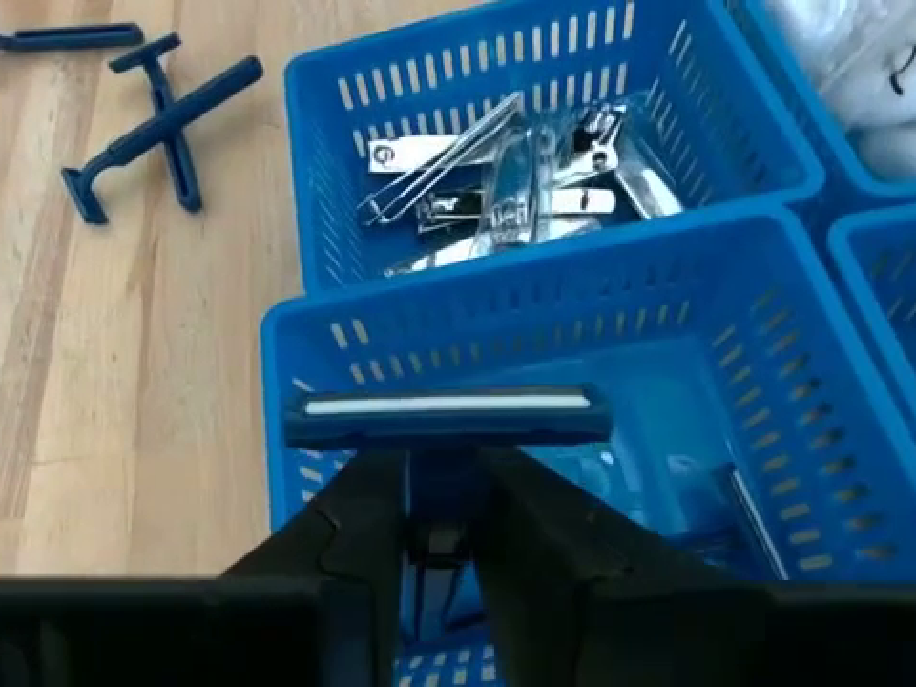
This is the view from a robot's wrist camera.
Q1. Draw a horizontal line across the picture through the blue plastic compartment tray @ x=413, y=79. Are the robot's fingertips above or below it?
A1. below

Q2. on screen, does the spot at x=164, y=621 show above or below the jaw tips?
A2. below

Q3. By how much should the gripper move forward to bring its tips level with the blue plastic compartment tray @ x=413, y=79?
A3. 169 mm

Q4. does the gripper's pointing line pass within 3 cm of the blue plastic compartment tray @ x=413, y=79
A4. no

